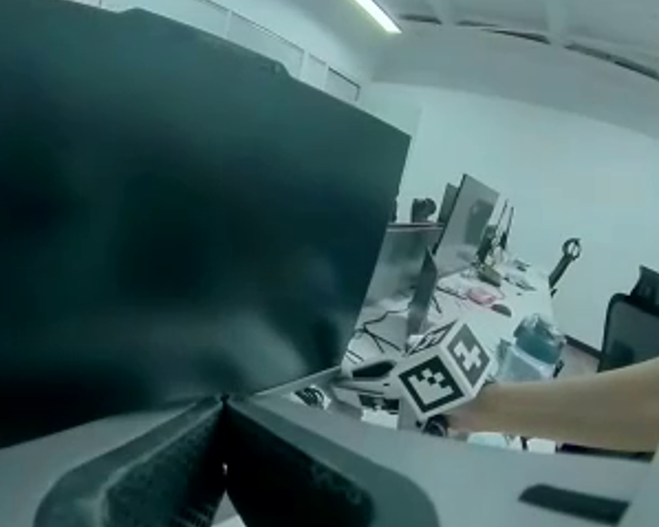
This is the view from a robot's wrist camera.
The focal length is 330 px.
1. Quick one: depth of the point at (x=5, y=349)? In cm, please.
13.8 centimetres.
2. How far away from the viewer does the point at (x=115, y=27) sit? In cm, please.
12.8 centimetres.
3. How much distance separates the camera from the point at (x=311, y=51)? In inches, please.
142.6 inches.
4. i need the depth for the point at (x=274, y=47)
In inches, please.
124.4 inches.
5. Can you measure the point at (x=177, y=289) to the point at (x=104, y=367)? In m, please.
0.079 metres.
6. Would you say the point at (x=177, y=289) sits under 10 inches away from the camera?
Yep.
